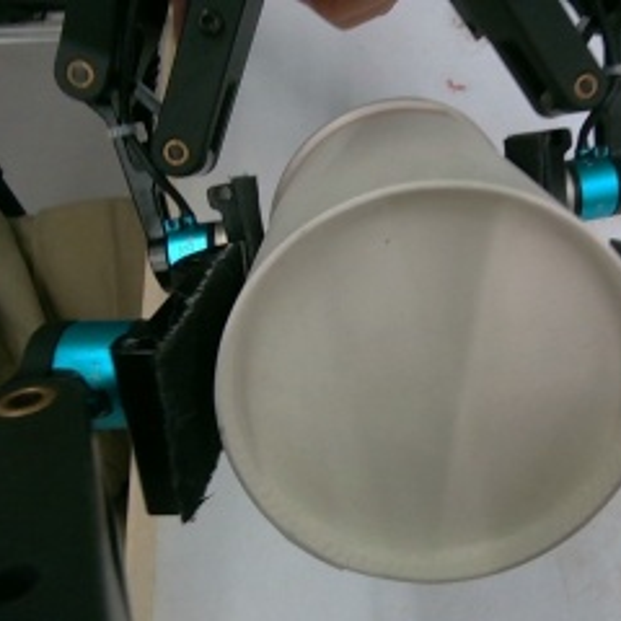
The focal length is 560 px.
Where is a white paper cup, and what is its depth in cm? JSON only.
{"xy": [438, 363], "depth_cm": 7.6}
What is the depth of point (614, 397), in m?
0.077
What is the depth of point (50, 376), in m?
0.077
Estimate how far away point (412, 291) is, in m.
0.072
